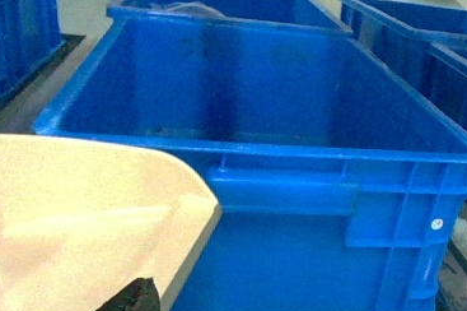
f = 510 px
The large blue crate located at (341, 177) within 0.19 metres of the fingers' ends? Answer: No.
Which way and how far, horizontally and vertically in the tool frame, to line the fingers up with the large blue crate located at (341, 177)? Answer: 0.009 metres to the right / 0.096 metres down.
